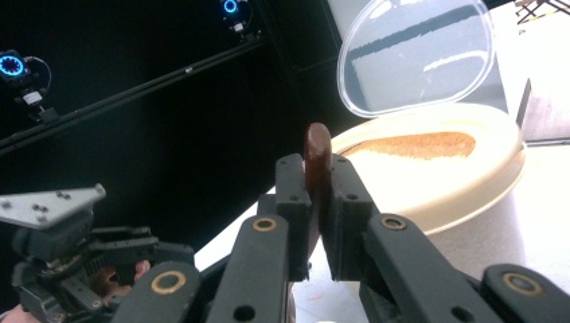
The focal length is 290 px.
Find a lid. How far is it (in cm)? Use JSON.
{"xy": [418, 53], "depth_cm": 29.2}
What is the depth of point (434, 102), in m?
0.294
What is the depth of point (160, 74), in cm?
116.0
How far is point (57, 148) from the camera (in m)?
0.940
